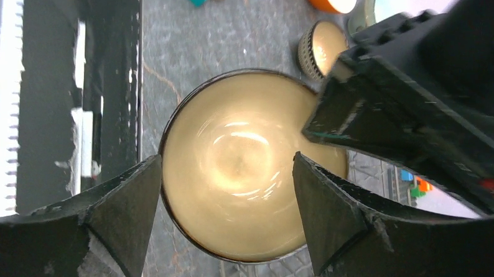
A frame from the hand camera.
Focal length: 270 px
Question: Estimate depth: the bowl at (232, 141). I need it in mm. Tell me briefly.
Answer: 221 millimeters, roughly.

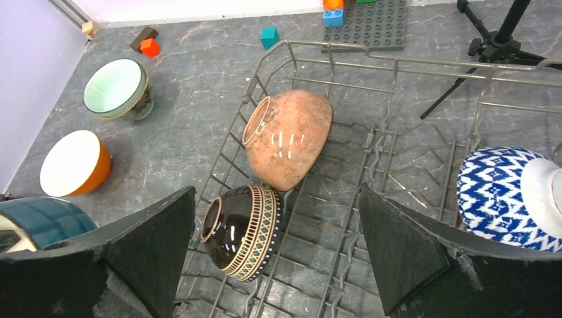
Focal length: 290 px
Question: Estimate depth: the dish rack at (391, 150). I need it in mm. Tell me briefly.
Answer: 372 millimeters, roughly.

